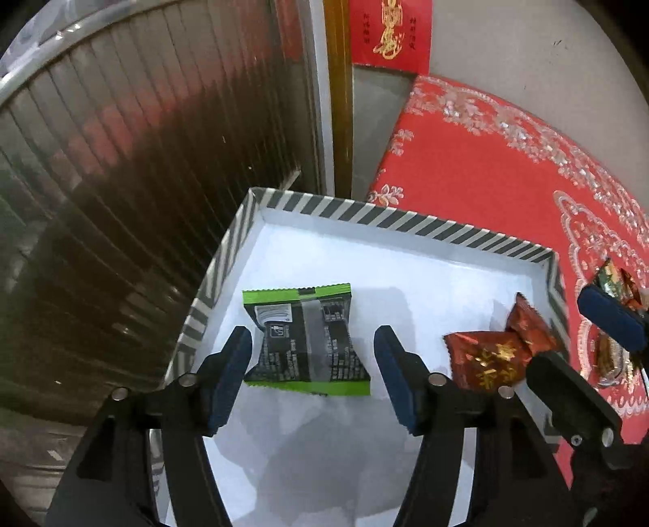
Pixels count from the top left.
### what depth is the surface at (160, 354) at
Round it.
Somewhere near 12 inches.

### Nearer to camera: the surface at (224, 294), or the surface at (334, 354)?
The nearer one is the surface at (334, 354).

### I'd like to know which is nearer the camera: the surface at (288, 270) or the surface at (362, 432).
Going with the surface at (362, 432).

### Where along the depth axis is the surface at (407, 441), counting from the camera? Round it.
Estimated at 4 inches.

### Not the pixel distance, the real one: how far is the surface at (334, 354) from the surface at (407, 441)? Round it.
About 3 inches, straight-line.

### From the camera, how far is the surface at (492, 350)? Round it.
Its depth is about 4 inches.

